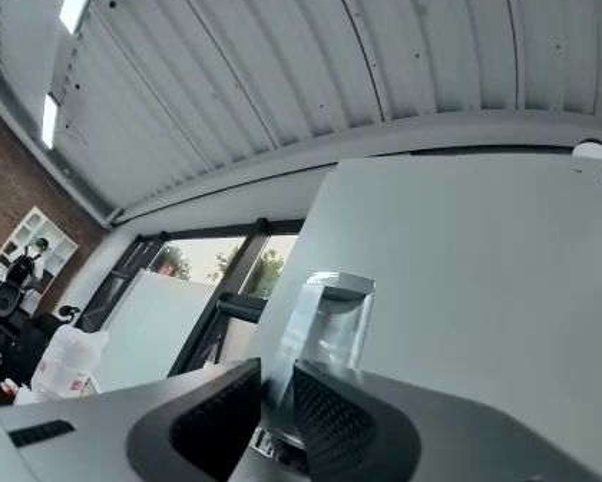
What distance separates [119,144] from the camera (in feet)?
6.23

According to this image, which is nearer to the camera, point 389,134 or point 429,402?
point 429,402

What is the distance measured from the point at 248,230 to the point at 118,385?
64.95 inches

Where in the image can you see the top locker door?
(502, 316)

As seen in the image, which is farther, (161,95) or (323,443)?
(161,95)

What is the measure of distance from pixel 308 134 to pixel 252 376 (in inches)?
58.09

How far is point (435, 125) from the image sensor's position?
0.93m

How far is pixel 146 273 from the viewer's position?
209.7 centimetres

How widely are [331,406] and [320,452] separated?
2.9cm

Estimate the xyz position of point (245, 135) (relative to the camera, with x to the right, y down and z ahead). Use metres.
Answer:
(-0.390, -0.779, 1.492)

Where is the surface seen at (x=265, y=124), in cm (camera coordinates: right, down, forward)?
(-22.3, -79.3, 137.7)

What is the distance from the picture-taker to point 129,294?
1947mm

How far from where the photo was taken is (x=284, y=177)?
54.89 inches

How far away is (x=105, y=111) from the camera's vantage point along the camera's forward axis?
61.09 inches

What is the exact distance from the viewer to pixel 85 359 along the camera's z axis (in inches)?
26.08

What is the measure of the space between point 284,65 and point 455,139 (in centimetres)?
95.9

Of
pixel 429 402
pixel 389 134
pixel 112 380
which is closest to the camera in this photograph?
pixel 429 402

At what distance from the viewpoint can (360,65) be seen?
37.37 inches
